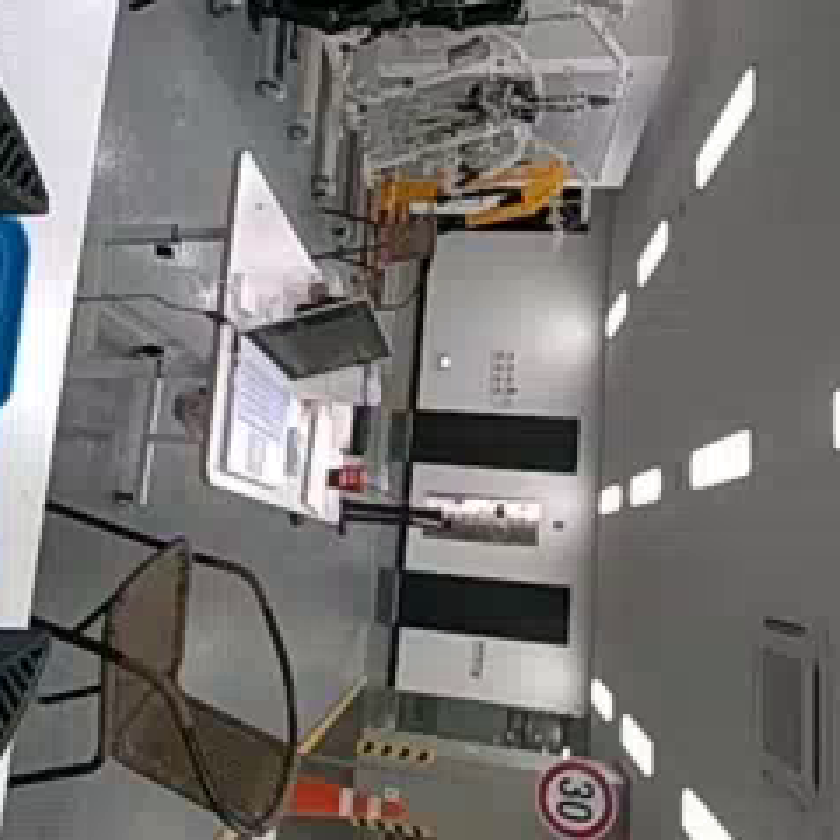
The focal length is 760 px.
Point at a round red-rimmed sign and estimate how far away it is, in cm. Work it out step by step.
Position in the image: (575, 785)
Edge pixels: (540, 799), (617, 799)
Span in the image = 617 - 540 = 77 px
Actual span: about 43.6 cm
Distance from the camera = focal length * actual span / span in the image = 760 * 43.6 / 77 = 430.3 cm
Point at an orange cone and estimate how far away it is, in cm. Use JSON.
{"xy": [323, 799], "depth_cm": 446.7}
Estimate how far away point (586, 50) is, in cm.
568.9
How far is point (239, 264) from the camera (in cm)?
133.7
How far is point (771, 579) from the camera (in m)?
4.15
